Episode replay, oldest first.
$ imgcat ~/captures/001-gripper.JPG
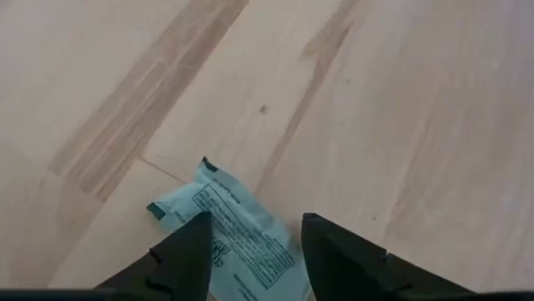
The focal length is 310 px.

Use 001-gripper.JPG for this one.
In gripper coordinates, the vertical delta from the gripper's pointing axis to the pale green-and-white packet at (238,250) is 6 millimeters down.
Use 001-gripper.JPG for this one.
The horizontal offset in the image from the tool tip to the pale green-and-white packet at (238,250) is 6 millimeters left.
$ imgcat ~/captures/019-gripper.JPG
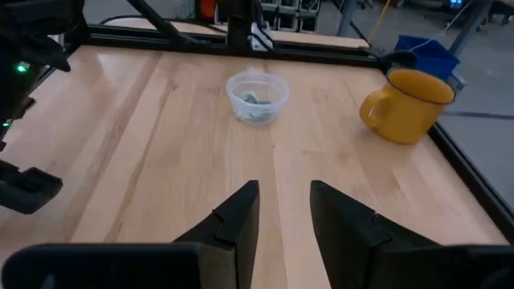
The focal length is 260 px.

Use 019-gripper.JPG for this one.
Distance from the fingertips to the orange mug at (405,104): 375 millimeters.
